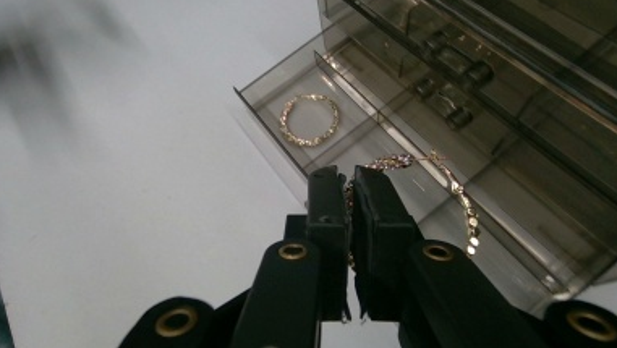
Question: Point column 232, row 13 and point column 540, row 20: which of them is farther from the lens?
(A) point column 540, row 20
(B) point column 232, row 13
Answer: B

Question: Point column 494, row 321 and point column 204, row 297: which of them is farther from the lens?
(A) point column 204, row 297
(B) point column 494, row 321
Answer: A

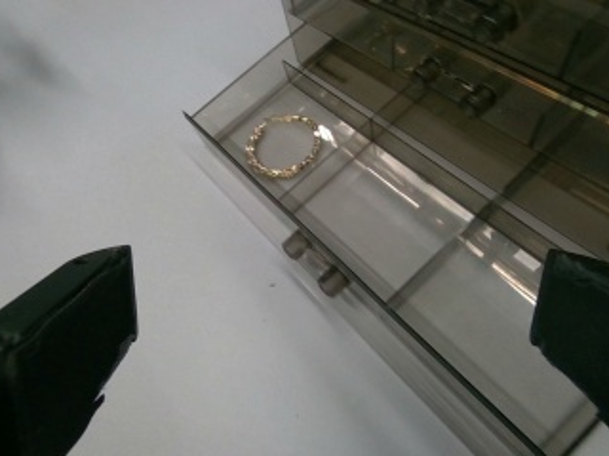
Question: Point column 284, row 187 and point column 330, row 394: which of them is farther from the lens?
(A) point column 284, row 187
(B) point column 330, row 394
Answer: A

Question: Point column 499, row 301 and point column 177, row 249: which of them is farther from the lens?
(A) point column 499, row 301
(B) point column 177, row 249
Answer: B

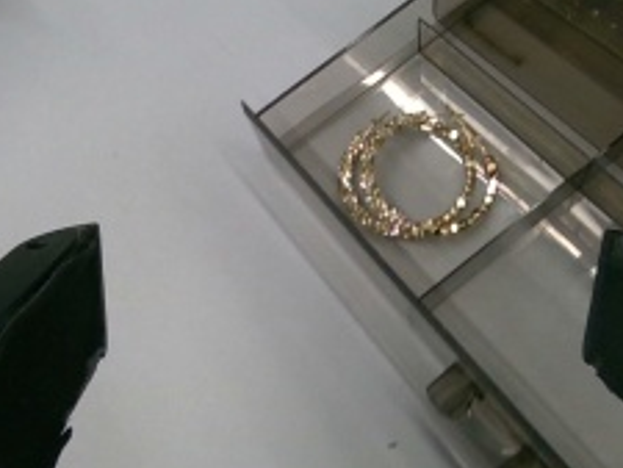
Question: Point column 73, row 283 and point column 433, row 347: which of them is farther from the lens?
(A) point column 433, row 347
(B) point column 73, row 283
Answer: A

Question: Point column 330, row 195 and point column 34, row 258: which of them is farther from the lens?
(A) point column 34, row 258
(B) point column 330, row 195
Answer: B

